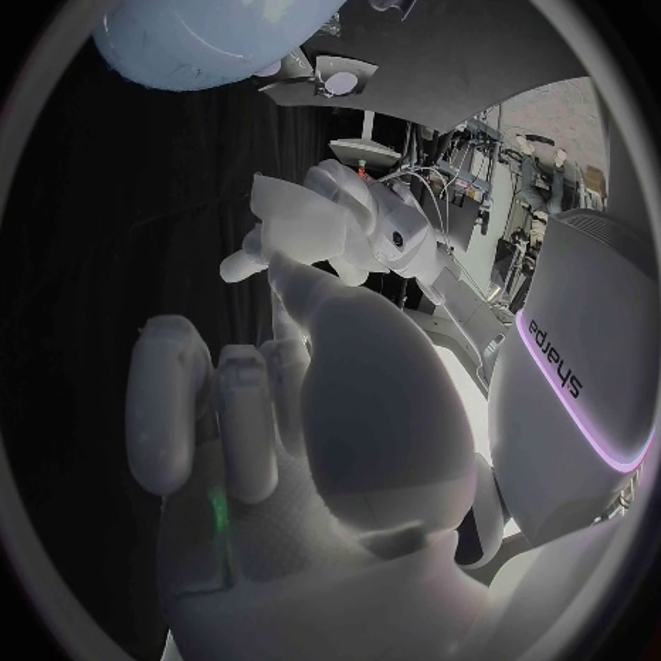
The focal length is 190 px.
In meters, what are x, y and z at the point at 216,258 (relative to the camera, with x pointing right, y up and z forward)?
(-0.568, 0.288, 0.822)

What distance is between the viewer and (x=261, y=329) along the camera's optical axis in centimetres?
158.5

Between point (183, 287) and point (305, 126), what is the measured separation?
1.794m

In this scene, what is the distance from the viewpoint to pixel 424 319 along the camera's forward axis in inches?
125.52

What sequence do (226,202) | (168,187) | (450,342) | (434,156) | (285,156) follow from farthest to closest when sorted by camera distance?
(450,342), (285,156), (226,202), (434,156), (168,187)

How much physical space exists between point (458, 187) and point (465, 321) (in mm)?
1260

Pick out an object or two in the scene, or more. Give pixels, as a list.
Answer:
- balloon [213,36]

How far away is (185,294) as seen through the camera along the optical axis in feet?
2.136

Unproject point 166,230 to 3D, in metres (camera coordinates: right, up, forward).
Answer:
(-0.578, 0.284, 0.485)

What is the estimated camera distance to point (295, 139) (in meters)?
1.389

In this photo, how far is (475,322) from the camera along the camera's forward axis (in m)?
0.399

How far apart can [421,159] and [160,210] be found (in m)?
0.983

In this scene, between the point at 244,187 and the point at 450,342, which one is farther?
the point at 450,342

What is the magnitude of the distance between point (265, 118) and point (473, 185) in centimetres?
148.6

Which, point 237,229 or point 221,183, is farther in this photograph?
point 237,229

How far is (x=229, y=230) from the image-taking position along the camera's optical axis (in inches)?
34.20

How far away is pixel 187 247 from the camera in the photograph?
61.2 cm

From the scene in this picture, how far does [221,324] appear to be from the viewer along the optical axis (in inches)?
38.81
